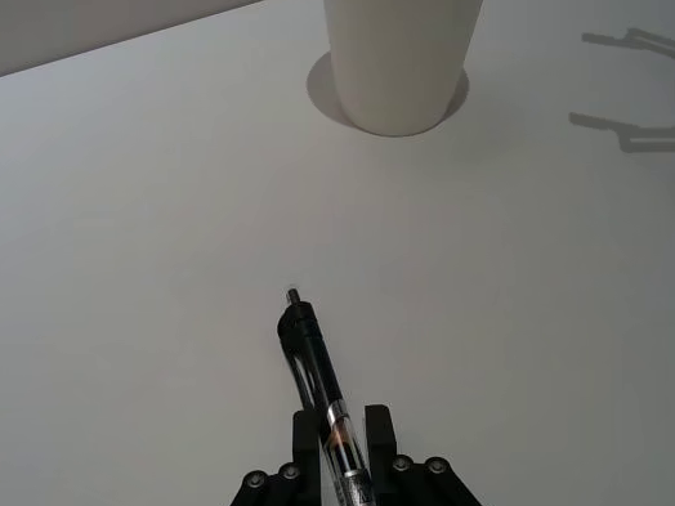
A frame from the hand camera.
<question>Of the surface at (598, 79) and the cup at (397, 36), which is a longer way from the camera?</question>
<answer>The surface at (598, 79), it's more distant.</answer>
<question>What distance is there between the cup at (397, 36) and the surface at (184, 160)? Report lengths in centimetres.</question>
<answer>Close to 12.2 cm.</answer>
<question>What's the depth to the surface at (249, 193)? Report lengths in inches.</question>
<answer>Looks like 9.8 in.</answer>
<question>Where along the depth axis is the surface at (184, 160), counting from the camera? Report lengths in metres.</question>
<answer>Approximately 0.261 m.</answer>
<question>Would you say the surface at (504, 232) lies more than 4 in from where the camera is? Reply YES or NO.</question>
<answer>YES</answer>
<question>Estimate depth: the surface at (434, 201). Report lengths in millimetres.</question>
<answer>Somewhere near 244 mm.</answer>
